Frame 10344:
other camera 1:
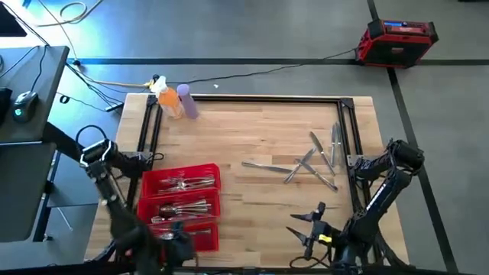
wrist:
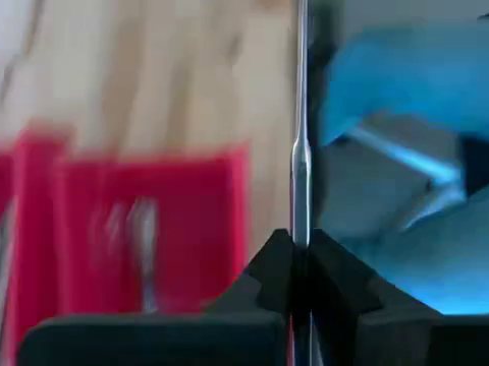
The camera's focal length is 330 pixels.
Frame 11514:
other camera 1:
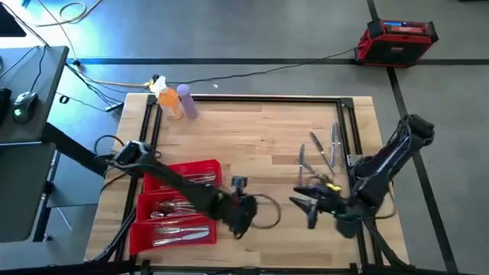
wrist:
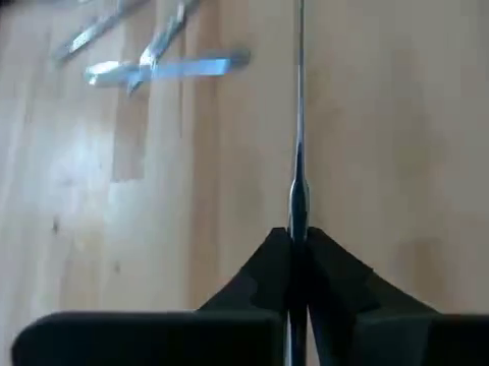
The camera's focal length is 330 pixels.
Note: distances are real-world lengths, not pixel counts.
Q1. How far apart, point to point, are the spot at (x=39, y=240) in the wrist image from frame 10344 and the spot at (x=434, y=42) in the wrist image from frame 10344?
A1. roughly 0.580m

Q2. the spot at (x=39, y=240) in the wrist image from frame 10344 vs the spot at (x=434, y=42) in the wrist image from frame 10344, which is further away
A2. It's the spot at (x=434, y=42) in the wrist image from frame 10344.

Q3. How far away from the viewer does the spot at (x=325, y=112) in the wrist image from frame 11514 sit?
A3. The spot at (x=325, y=112) in the wrist image from frame 11514 sits about 0.293m away.

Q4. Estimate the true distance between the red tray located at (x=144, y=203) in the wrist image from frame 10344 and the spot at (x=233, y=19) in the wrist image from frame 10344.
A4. My estimate is 0.194m.

